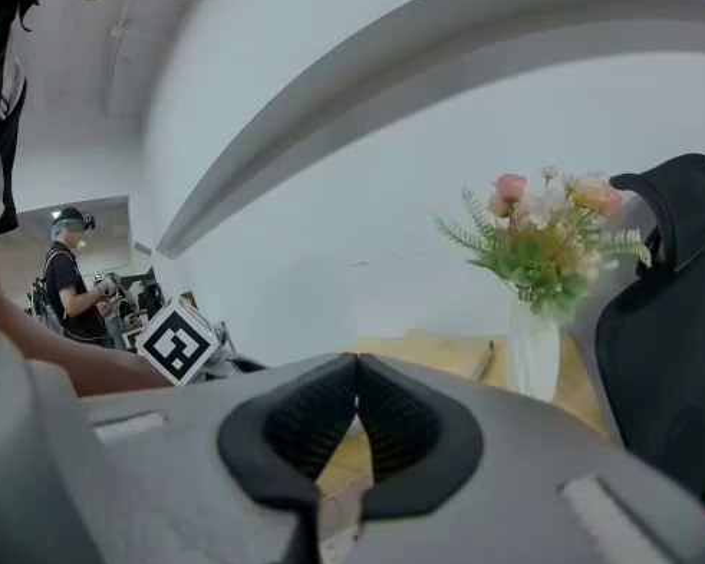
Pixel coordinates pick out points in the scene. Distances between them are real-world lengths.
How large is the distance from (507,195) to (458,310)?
1.280ft

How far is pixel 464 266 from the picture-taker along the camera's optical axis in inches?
19.23

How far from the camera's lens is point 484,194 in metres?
0.409

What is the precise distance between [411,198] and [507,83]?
1.173 ft

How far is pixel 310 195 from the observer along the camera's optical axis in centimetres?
67.0

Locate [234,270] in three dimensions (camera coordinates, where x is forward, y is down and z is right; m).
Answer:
(1.129, -0.050, -0.654)

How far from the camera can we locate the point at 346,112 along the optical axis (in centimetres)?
50.3

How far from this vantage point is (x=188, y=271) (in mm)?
1684

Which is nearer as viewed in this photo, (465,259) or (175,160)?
(465,259)

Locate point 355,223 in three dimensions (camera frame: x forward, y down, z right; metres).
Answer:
(0.613, -0.171, 0.008)

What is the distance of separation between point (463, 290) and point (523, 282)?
0.334 metres

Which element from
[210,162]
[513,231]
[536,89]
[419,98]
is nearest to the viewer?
[513,231]

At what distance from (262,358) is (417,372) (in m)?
1.373

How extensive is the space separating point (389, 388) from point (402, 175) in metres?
0.521

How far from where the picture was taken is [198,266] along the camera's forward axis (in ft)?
4.838

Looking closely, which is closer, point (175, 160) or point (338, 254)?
point (338, 254)

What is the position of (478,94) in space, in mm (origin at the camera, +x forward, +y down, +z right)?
(326, -406, 283)

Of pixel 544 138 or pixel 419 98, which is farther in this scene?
pixel 419 98

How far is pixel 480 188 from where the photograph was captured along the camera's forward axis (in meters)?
0.409

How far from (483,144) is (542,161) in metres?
0.134

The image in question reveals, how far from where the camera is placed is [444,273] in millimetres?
522

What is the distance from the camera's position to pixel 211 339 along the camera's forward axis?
0.657ft

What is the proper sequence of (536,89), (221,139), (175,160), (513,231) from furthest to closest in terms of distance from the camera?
(175,160) → (221,139) → (536,89) → (513,231)
